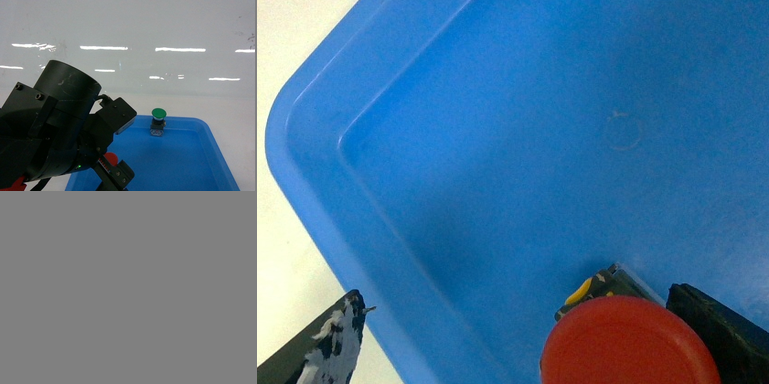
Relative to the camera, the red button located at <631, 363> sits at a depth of 0.077m.
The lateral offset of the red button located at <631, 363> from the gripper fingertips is 0.021m right.
